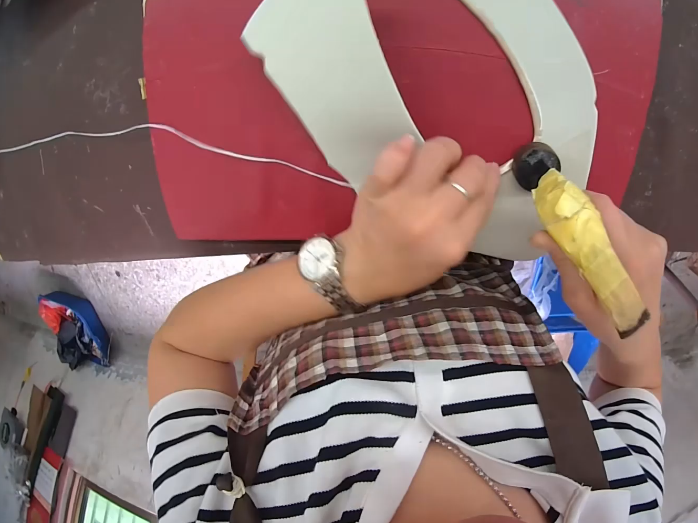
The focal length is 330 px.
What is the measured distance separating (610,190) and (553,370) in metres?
0.161

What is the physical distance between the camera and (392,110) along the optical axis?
0.551 ft

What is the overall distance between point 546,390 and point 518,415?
2.5 cm

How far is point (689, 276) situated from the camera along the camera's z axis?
0.934m

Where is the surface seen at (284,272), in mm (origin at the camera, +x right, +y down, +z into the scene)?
(-51, 8, 254)

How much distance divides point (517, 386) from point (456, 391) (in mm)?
41

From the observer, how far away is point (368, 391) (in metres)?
0.175

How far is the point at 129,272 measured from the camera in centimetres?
122.6

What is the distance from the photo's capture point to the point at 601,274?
0.391 feet

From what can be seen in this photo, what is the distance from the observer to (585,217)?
5.09 inches

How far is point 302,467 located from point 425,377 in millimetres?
94

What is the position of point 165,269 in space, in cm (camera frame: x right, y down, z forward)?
(-78.5, 3.0, 121.0)

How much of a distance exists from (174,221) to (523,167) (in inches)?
11.45

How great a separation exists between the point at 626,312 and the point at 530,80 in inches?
6.29

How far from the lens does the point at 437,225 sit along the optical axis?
0.565 feet

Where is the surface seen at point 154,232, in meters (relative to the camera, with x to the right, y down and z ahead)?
(-0.201, -0.030, 0.287)

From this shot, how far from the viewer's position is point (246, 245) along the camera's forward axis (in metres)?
0.290

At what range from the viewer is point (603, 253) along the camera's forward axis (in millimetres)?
120
